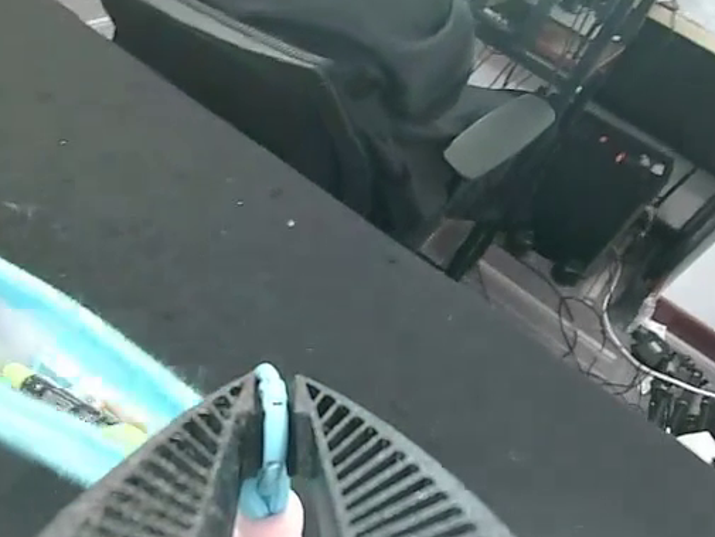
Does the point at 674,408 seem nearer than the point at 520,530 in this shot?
No

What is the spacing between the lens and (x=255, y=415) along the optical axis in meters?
0.122

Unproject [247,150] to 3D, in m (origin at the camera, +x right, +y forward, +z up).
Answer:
(-0.087, 0.503, 0.093)

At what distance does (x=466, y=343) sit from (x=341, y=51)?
340 mm

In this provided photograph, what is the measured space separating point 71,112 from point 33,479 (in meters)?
0.286

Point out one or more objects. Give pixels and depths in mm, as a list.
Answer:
- chair [230, 67]: 606 mm
- blue strap [266, 435]: 127 mm

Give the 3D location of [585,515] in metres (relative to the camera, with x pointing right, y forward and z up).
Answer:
(0.132, 0.377, -0.143)

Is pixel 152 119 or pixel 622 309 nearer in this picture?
pixel 152 119

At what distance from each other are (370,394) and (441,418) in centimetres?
4.6

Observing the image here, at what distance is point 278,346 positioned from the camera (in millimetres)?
392

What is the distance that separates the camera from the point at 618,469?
0.405m

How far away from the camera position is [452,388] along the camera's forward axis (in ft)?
1.342

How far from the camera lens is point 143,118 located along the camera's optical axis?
1.621 feet

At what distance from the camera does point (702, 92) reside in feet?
4.313

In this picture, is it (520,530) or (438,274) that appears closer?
(520,530)

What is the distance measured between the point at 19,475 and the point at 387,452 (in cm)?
26.7

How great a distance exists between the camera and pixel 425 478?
9.9cm

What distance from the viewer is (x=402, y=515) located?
0.092m
